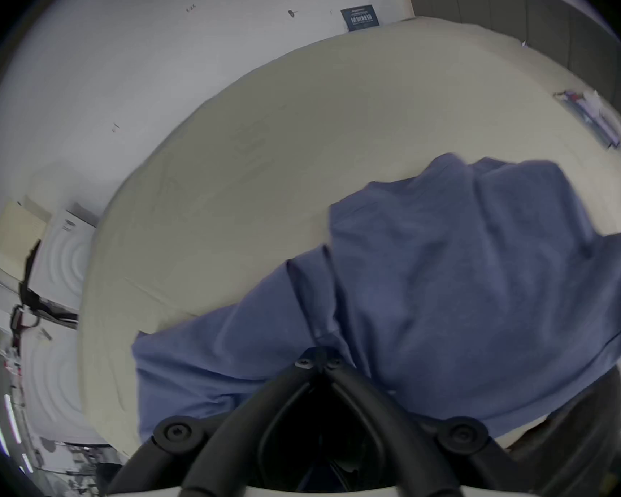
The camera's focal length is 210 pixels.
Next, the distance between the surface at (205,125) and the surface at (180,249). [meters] about 0.308 m
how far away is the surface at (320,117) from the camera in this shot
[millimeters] about 222 mm
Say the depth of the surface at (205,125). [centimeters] about 34.9 cm
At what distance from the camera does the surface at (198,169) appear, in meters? about 0.263 m
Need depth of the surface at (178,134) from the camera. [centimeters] about 40.9 cm
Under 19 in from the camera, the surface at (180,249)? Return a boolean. true
